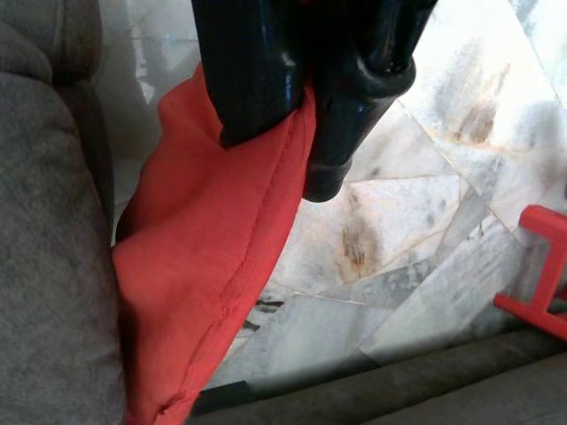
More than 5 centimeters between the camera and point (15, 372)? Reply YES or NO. YES
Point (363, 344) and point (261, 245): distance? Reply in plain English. The actual distance between point (363, 344) and point (261, 245) is close to 98.6 centimeters.
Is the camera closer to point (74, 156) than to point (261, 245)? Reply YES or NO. NO
